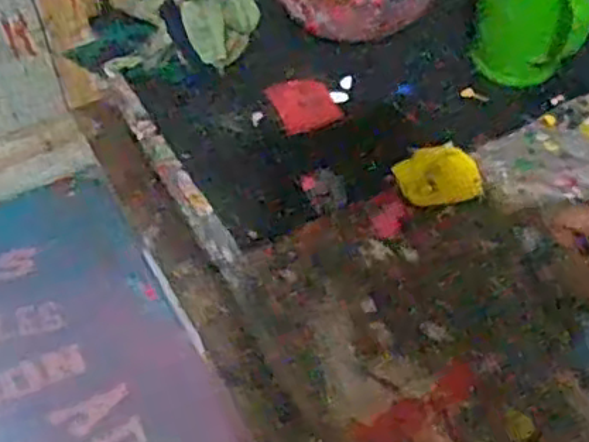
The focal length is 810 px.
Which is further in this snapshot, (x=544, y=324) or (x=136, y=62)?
(x=136, y=62)

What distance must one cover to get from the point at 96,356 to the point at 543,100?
1.351 ft

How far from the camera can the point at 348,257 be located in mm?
599

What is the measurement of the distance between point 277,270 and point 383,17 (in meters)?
0.249

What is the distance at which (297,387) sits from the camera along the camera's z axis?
1.742ft

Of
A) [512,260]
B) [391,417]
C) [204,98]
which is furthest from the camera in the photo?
[204,98]

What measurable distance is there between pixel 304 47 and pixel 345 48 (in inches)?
1.39

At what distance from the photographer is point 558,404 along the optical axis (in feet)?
1.706

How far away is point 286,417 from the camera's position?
520 millimetres

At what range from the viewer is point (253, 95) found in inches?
26.73

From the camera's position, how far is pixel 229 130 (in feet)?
2.213

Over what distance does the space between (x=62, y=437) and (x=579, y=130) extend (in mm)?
461

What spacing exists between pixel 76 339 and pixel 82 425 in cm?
6.3

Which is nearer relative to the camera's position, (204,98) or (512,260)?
(512,260)

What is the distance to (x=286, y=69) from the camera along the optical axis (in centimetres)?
69.5

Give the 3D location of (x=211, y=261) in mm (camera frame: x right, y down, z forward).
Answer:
(-59, 30, 590)

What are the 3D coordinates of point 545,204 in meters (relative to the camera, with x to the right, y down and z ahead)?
(0.195, -0.013, 0.619)

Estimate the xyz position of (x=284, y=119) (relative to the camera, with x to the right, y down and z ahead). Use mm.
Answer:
(-8, -84, 680)

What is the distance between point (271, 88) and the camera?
684mm

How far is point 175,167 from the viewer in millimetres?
641

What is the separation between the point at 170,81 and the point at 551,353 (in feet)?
1.231

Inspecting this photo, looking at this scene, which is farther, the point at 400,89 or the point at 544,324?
the point at 400,89

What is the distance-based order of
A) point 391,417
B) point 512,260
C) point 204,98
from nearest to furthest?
point 391,417
point 512,260
point 204,98
